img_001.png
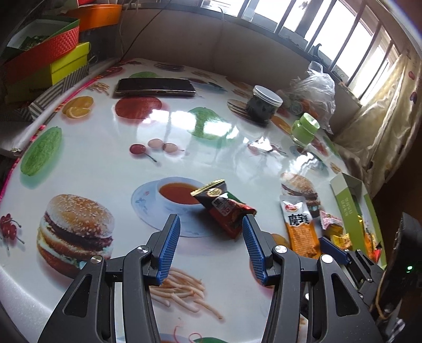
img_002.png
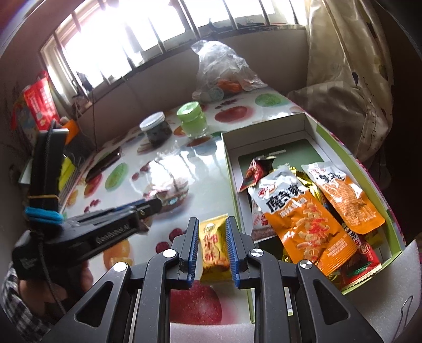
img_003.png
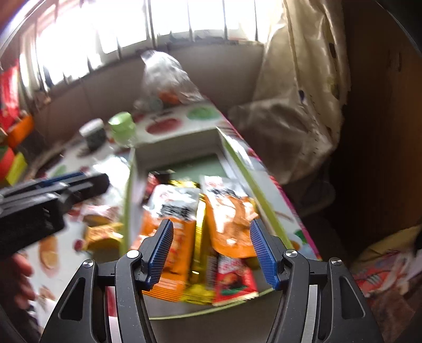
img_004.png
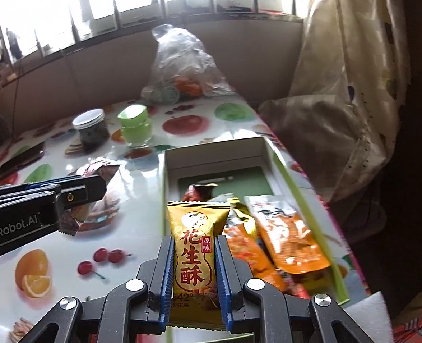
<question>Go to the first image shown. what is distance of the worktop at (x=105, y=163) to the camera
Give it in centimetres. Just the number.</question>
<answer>15.8</answer>
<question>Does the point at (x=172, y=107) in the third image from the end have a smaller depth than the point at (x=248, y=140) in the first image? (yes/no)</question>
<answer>No</answer>
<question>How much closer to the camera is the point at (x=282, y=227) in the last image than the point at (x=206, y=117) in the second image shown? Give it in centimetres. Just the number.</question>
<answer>19.7</answer>
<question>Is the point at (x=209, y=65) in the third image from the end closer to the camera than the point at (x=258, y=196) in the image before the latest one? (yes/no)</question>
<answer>No</answer>
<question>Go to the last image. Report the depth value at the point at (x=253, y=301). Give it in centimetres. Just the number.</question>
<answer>7.0</answer>
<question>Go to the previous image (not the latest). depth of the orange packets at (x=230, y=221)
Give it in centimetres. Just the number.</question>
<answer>14.2</answer>
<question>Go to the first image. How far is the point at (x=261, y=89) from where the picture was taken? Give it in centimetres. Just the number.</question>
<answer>29.6</answer>
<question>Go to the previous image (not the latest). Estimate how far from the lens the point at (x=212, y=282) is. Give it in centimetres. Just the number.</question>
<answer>11.2</answer>
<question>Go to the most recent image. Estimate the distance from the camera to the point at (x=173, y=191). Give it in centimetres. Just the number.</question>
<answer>28.4</answer>
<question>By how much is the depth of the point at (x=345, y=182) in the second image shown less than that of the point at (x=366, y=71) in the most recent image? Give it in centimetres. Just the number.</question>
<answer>27.9</answer>
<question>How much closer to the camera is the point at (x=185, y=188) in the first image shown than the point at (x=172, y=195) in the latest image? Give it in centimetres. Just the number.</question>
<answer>10.6</answer>
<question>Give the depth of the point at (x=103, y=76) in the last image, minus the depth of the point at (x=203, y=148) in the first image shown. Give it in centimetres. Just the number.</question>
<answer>34.9</answer>
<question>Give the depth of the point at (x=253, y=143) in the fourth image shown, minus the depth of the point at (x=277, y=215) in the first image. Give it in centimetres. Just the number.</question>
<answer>12.5</answer>
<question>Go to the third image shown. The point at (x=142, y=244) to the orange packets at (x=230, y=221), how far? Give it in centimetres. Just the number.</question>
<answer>8.2</answer>
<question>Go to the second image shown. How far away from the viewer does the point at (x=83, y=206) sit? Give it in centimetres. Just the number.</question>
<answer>33.1</answer>
